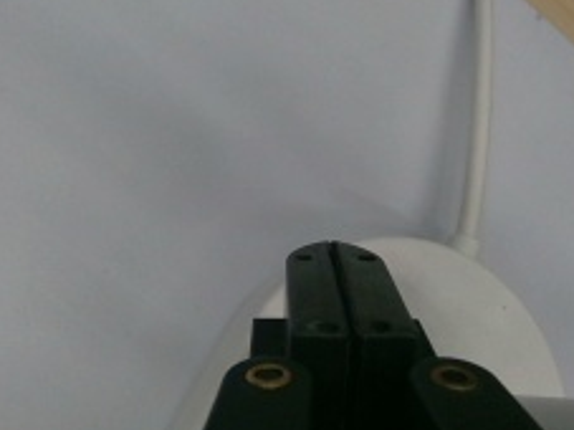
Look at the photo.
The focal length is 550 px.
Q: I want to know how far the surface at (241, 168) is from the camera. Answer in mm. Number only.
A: 170
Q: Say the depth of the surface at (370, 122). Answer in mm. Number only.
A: 190
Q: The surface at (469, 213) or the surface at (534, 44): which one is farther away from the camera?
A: surface at (534, 44)
